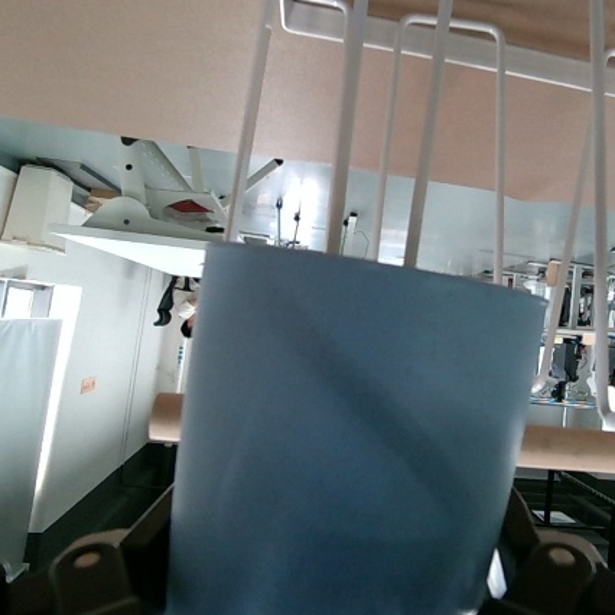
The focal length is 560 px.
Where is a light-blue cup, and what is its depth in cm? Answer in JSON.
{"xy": [348, 428], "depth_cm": 9.3}
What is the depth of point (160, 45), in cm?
29.1
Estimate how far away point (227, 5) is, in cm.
24.5
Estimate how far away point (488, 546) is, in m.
0.111
